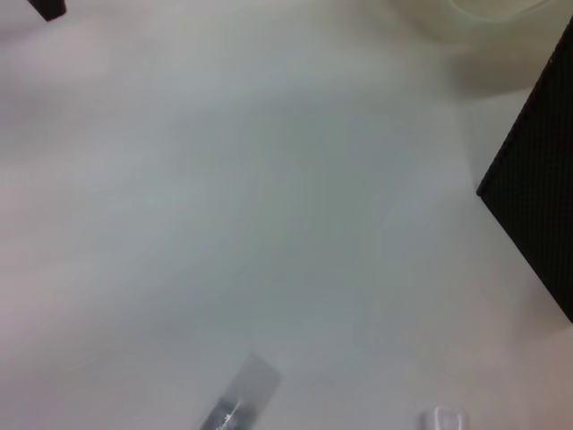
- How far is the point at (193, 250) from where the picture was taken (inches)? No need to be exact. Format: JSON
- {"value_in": 9}
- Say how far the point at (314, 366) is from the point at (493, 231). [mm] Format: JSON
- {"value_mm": 101}
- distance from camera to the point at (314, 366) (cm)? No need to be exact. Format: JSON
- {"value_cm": 21}
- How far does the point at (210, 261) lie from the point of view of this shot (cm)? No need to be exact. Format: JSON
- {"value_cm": 24}
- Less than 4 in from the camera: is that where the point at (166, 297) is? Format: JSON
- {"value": false}
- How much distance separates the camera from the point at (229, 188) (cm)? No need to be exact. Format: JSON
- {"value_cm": 26}
